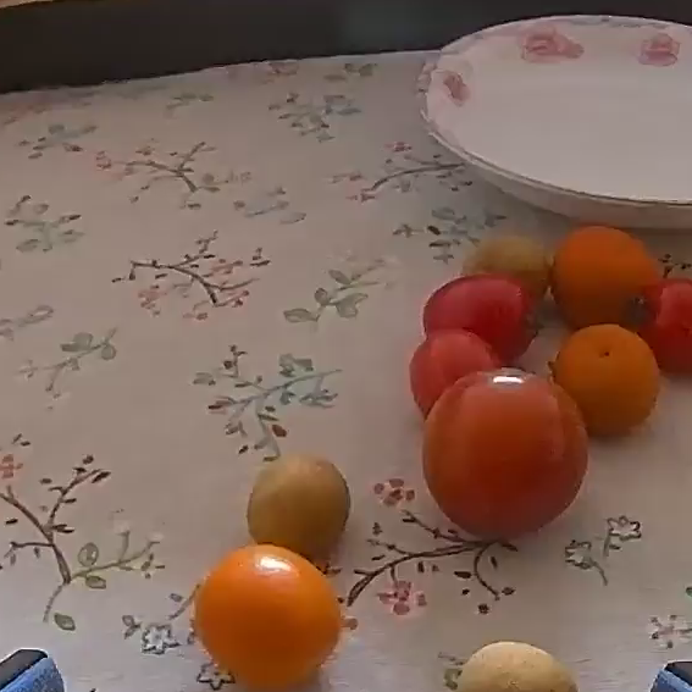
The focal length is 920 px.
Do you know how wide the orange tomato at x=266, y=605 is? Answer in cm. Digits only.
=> 3.2
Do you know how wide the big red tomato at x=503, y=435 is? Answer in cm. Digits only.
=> 4.1
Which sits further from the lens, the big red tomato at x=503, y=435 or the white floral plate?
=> white floral plate
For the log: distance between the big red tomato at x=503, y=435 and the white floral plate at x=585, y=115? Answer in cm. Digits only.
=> 23.2
